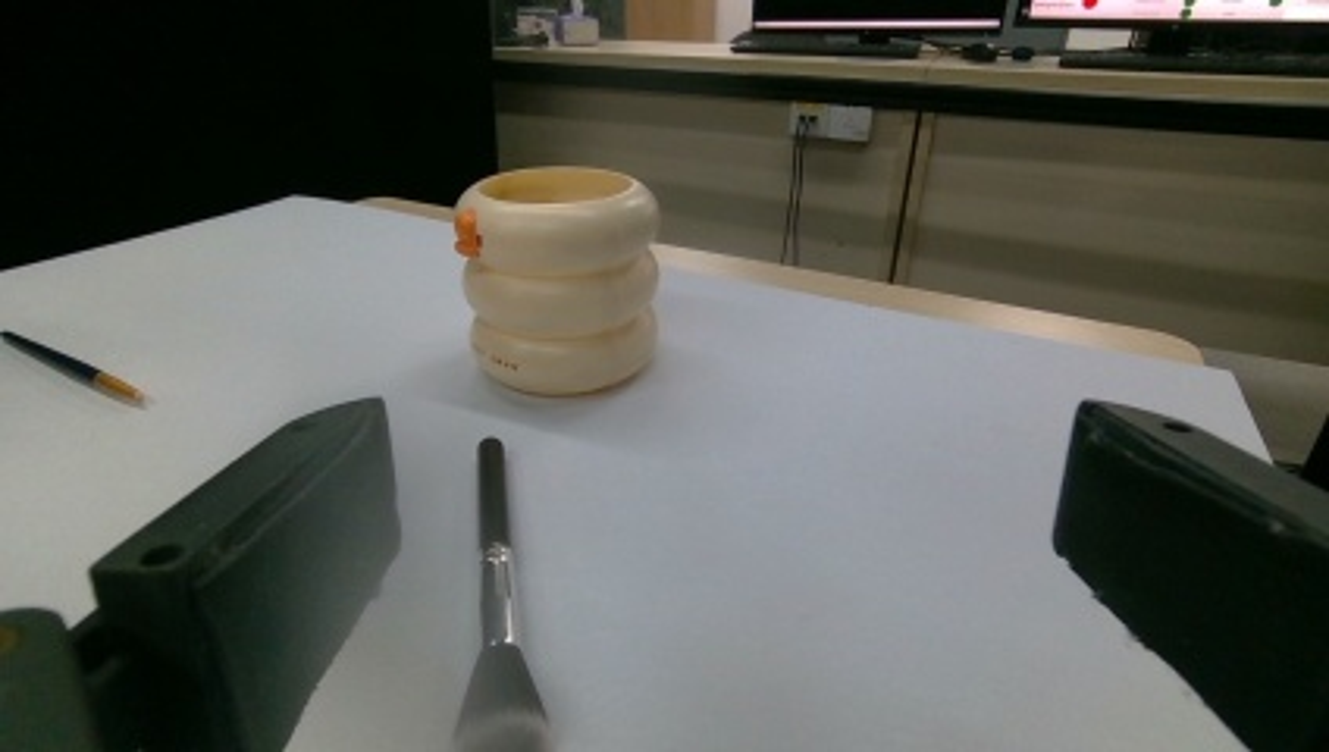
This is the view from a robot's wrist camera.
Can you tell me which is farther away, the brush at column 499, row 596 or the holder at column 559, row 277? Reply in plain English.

Comparing how far the brush at column 499, row 596 and the holder at column 559, row 277 are from the camera, the farther is the holder.

